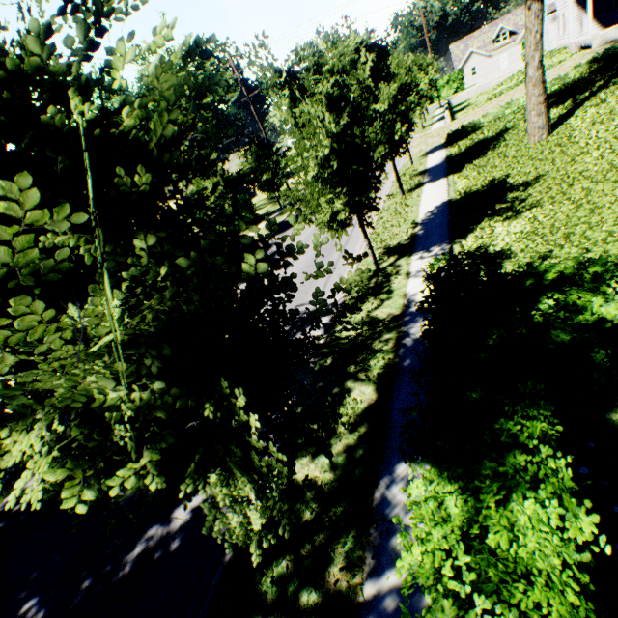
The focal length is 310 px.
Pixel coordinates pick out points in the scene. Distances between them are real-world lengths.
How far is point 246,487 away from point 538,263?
7.53 m

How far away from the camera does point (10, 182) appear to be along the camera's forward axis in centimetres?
84

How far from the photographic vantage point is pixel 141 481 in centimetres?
246

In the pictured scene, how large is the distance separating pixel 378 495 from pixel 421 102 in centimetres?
2154

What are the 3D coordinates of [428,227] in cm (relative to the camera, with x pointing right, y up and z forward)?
(434, 297, 1126)

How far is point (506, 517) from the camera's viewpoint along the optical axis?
7.34 ft

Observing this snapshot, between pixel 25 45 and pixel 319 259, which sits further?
pixel 319 259

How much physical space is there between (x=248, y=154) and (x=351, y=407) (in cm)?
2373

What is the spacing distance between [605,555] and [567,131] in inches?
590

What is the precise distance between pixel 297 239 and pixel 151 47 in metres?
15.9

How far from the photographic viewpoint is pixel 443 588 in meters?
2.04

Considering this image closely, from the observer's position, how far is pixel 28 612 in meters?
5.18

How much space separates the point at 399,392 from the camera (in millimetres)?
5617

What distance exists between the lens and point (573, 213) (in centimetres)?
760

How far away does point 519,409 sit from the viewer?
9.27 ft

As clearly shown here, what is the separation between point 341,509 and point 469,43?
84.5 metres

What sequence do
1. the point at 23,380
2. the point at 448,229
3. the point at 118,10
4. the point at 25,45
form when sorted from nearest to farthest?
the point at 23,380, the point at 25,45, the point at 118,10, the point at 448,229

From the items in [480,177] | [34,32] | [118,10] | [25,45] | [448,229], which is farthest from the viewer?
[480,177]

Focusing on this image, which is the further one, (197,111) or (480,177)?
(480,177)

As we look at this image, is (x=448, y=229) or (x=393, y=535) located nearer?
(x=393, y=535)

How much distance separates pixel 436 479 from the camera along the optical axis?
256cm

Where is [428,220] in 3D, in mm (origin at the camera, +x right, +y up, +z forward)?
(4550, 3371, 11789)

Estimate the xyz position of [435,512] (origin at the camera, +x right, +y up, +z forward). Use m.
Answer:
(1.00, -1.60, 2.43)
